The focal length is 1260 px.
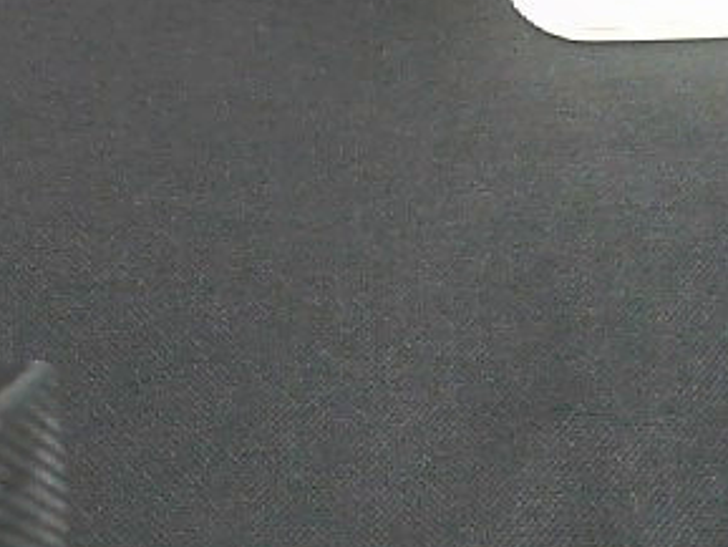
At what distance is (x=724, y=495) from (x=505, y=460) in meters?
0.064

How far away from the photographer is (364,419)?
386 millimetres

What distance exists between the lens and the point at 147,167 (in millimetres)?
439

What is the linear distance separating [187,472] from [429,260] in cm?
9.9

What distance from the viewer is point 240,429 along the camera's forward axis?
1.266 ft

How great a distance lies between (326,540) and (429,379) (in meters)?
0.057

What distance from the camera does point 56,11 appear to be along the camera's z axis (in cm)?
48.1

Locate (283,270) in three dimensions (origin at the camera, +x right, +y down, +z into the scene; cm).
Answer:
(-2.6, -0.1, 41.5)

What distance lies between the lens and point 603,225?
0.418 meters

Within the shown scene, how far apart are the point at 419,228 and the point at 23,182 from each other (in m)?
0.135

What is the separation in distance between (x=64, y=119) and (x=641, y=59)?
0.209m

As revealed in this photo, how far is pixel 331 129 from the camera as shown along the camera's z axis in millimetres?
444

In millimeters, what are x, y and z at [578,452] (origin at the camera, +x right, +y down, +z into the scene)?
(63, 52, 376)

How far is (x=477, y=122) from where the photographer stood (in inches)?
17.47

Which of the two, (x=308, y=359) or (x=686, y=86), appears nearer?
(x=308, y=359)

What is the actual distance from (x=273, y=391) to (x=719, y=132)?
0.180 metres

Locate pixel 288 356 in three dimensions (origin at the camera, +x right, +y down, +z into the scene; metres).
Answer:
(-0.023, 0.025, 0.398)

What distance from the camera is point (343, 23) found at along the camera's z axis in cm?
47.3

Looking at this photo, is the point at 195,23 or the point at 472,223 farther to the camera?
the point at 195,23

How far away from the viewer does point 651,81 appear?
45.0 centimetres
